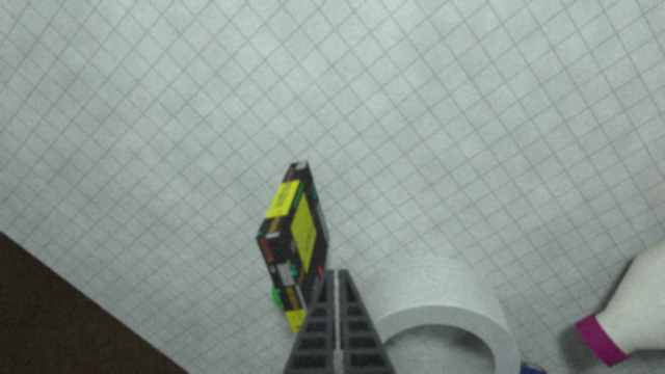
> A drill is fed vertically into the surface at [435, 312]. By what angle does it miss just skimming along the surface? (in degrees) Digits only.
90
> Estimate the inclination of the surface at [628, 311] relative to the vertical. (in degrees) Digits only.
16
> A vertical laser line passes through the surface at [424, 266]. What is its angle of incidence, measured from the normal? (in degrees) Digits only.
90
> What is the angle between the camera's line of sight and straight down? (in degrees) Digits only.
27
